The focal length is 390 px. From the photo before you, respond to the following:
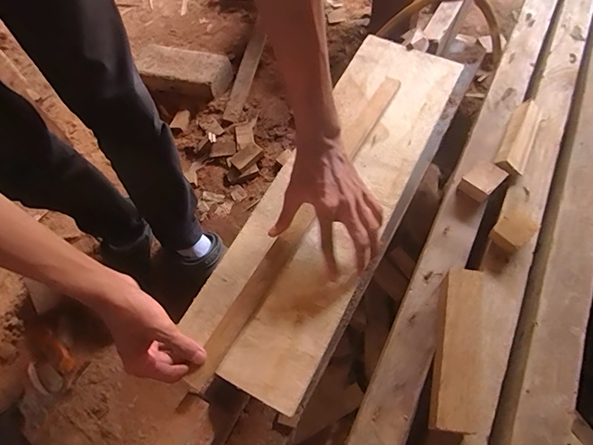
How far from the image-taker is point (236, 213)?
3.455 ft

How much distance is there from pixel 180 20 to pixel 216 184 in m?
0.794

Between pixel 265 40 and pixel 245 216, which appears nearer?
pixel 245 216

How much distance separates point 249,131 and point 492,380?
0.927 metres

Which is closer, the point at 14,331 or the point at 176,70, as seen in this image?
the point at 14,331

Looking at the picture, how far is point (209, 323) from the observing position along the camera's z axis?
0.473 metres

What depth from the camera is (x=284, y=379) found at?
43.9 centimetres

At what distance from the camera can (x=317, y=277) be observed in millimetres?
488

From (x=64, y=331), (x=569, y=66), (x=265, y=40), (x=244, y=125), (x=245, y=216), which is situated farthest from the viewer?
(x=265, y=40)

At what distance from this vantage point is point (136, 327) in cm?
40.2

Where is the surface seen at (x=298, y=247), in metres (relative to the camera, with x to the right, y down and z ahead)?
(0.003, 0.033, 0.513)

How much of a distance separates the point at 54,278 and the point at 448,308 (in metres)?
0.401

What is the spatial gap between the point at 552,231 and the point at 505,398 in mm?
222

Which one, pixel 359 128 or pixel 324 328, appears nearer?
pixel 324 328

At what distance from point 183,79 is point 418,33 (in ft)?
2.532

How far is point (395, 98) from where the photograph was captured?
0.616 m

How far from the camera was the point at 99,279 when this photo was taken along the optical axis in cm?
39.3

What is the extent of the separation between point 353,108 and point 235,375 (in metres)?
0.416

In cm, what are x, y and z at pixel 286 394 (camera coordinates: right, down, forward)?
(-1.1, 18.8, 43.2)

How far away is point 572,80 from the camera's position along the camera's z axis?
0.622 meters

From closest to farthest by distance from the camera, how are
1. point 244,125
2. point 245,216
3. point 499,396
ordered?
point 499,396 → point 245,216 → point 244,125

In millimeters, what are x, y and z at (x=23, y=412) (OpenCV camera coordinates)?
(-546, 380, 788)

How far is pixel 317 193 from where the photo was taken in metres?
0.449
